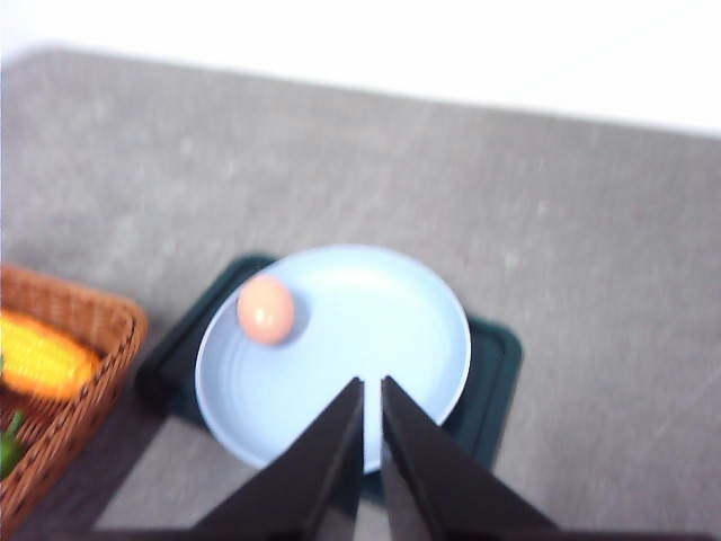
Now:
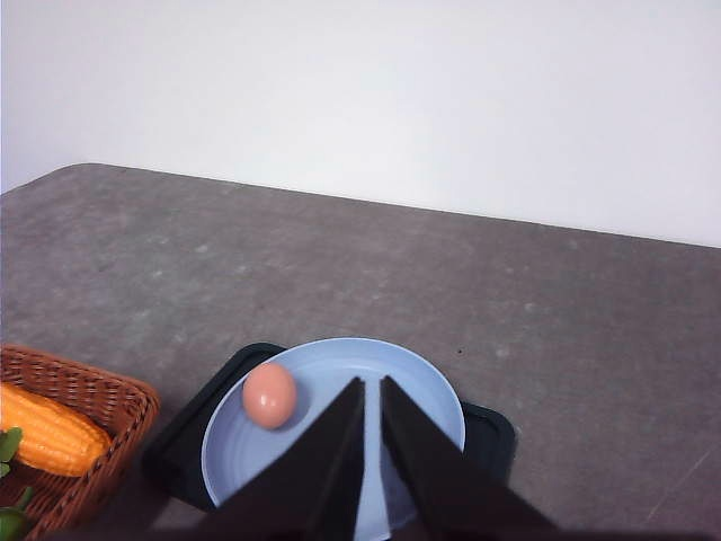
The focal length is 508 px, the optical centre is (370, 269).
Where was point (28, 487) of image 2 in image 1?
[18, 411]
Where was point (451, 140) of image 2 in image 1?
[462, 14]
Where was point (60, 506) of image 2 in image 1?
[48, 435]
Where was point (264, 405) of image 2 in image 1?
[260, 321]
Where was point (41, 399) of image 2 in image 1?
[21, 319]
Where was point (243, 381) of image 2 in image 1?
[237, 296]
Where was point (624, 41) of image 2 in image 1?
out of view
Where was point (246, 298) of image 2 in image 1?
[236, 202]
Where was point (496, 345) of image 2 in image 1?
[505, 251]
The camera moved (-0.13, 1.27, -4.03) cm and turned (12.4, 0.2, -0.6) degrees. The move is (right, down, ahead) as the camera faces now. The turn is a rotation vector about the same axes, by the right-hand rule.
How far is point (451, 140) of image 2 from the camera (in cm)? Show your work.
In image 1: (462, 14)
Lens distortion: small
Corrected for the turn = (462, 14) rotated by (-12.4, -0.2, 0.6) degrees = (455, 141)
Parallax in x = 455 - 451 = 4 px, too small to triangulate
Estimated depth ≈ 71.0 cm
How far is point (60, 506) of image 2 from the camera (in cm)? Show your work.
In image 1: (48, 435)
Lens distortion: small
Corrected for the turn = (48, 435) rotated by (-12.4, -0.2, 0.6) degrees = (10, 565)
Parallax in y = 565 - 506 = 59 px
Pixels from centre = 565 - 269 = 296 px
Depth = (focal length · move down - pixels from centre · move ahead) / parallax = (508 · 1.27 - 296 · (-4.03)) / 59 = (645.16 - (-1192.88)) / 59 = 1838.04 / 59 = 31.2 cm
